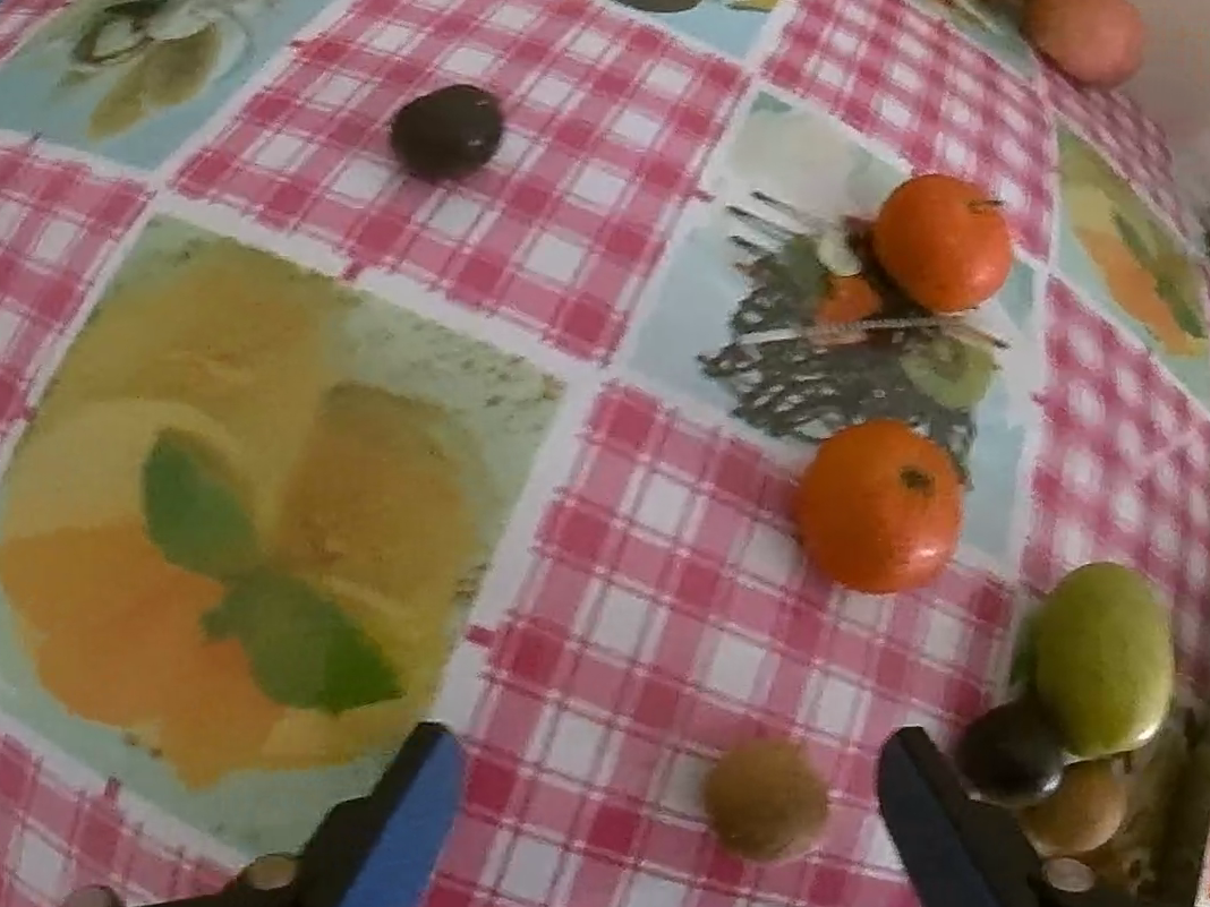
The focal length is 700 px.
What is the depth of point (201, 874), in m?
0.100
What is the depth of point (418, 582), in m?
0.128
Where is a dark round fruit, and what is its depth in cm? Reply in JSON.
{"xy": [449, 129], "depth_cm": 13.1}
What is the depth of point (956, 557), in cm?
17.1
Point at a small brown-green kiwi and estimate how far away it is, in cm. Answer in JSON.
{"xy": [764, 794], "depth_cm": 12.1}
